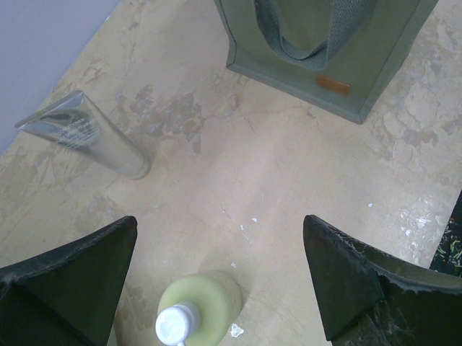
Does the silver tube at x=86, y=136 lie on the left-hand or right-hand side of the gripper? left
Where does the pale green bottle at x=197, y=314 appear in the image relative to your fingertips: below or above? below
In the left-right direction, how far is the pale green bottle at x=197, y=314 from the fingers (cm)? left 2.6 centimeters
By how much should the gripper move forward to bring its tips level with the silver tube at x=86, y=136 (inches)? 6.9 inches
